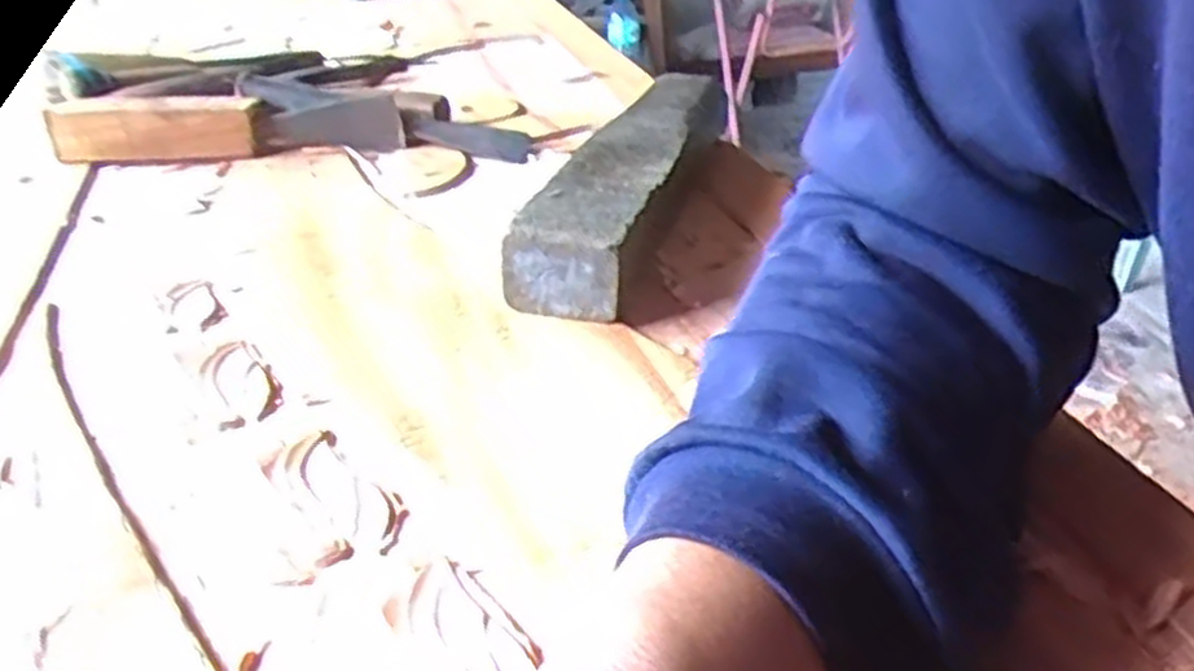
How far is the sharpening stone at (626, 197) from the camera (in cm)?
53.9
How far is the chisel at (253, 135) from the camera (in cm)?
63.2
